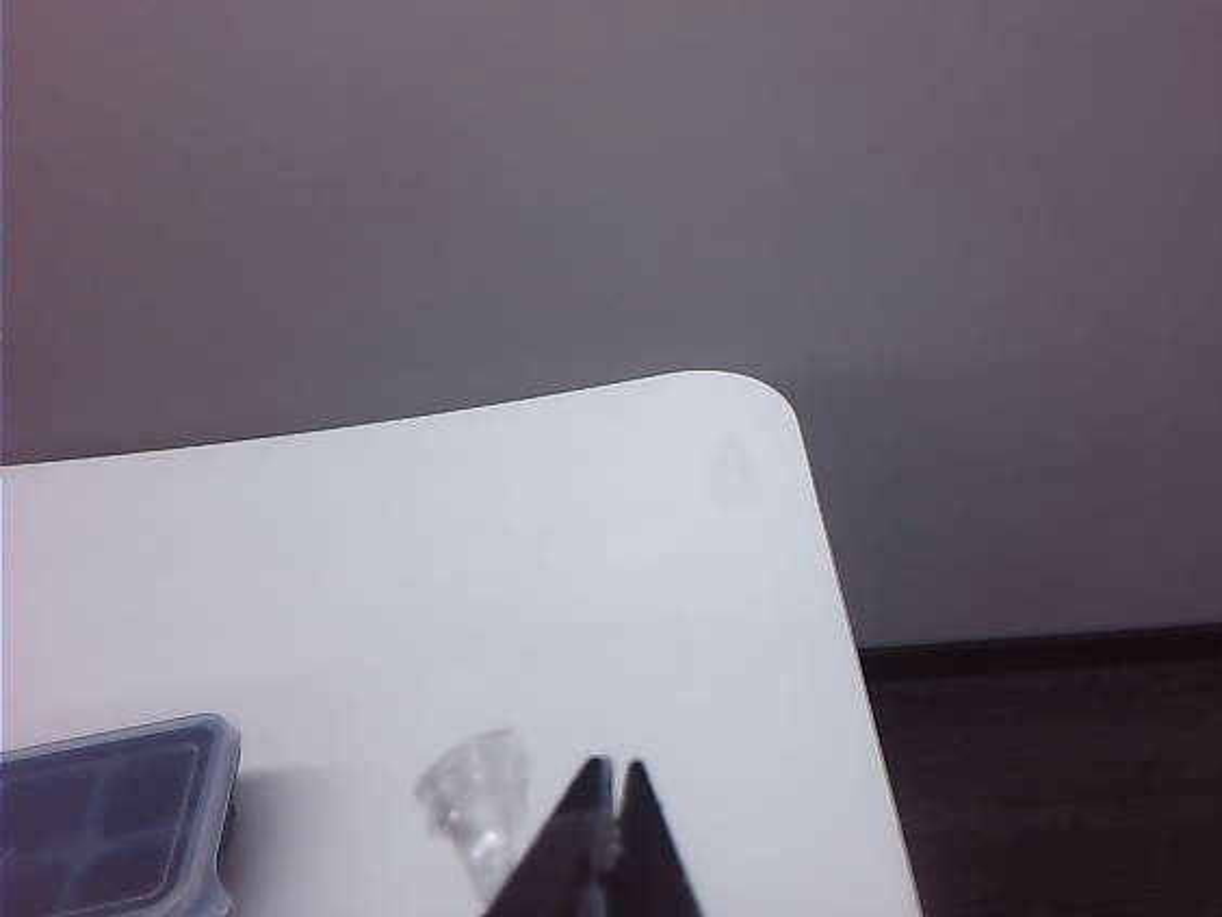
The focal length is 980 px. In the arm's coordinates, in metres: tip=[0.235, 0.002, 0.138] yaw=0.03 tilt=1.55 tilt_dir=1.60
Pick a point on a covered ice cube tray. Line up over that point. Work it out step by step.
Covered ice cube tray: pixel (96, 816)
Where the gripper would land: below the image
Offset right in the image: about -0.184 m
Offset up in the image: about 0.111 m
Image right, in the arm's axes = (cos(yaw), sin(yaw)) = (cos(0.03), sin(0.03)) = (1.000, 0.030)
Image up, in the arm's axes = (-sin(yaw), cos(yaw)) = (-0.030, 1.000)
Move = offset right * image right + offset up * image up = -0.184 * (1.000, 0.030) + 0.111 * (-0.030, 1.000) = (-0.187, 0.105) m
New position = tip + move = (0.235, 0.002) + (-0.187, 0.105) = (0.048, 0.107) m
Distance to move = sqrt((-0.187)^2 + 0.105^2) = 0.214 m
Lined up before the move (within 0.02 m)? 0.214 >= 0.02, so no
